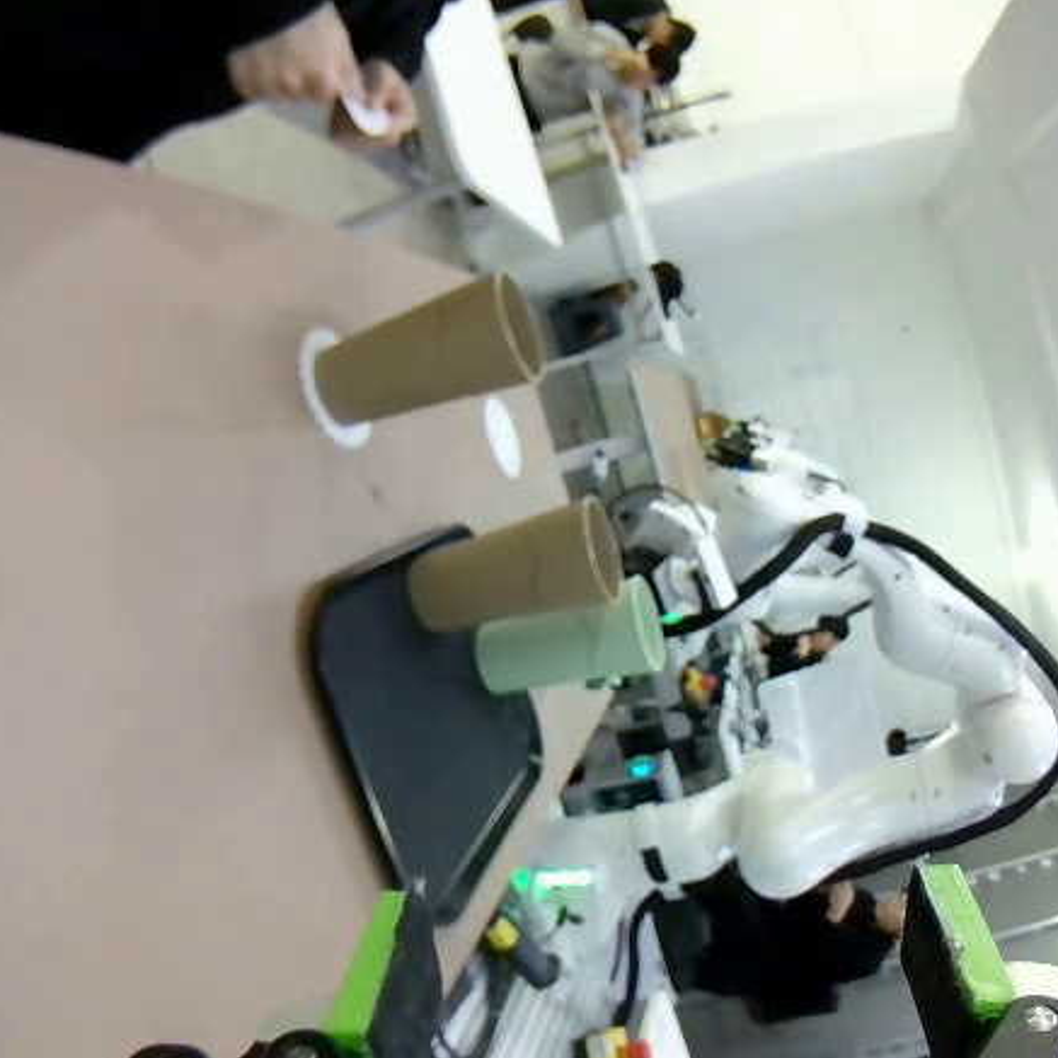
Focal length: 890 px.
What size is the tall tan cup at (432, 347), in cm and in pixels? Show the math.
Real span ≈ 17.1 cm
Edges: (317, 377), (535, 322)
Span in the image = √((535 − 317)² + (377 − 322)²) = 225 px
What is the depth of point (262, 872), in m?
0.448
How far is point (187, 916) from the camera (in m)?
0.382
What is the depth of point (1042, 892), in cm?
393.6
